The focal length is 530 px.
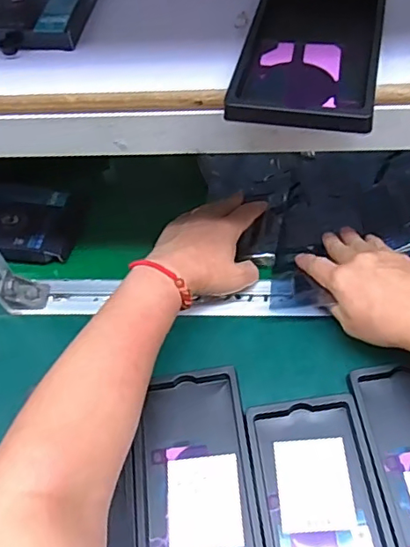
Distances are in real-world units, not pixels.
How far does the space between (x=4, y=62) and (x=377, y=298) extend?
34.3cm

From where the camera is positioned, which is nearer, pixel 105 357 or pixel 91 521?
pixel 91 521

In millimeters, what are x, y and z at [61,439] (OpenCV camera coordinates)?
(-88, 102, 335)

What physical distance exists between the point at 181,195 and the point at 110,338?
25.9 cm

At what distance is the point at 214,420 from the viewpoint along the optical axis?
1.526 ft

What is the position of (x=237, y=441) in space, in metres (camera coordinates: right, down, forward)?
(0.028, 0.140, 0.448)

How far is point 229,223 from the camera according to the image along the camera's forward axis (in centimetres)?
51.7

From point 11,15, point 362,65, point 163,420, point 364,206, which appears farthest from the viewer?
point 364,206

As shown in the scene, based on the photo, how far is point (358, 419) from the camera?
1.441 feet

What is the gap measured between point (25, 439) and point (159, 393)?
16.1 cm

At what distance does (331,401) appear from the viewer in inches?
17.74

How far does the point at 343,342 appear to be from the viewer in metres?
0.486

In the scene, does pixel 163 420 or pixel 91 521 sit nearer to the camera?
pixel 91 521

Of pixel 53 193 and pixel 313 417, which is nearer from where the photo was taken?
pixel 313 417

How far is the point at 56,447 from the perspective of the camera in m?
0.331

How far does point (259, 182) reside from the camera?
0.605 meters

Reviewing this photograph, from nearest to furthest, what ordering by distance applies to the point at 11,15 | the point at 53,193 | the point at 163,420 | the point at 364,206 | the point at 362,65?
the point at 362,65 → the point at 11,15 → the point at 163,420 → the point at 364,206 → the point at 53,193

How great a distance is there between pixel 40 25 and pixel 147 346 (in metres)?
0.254

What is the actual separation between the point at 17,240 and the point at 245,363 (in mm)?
272

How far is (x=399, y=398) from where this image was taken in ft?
1.493

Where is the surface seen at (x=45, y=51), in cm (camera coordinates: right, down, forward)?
(-12.1, -16.9, 40.4)

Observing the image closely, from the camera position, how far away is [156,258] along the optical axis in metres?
0.477

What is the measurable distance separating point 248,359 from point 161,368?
0.081 metres
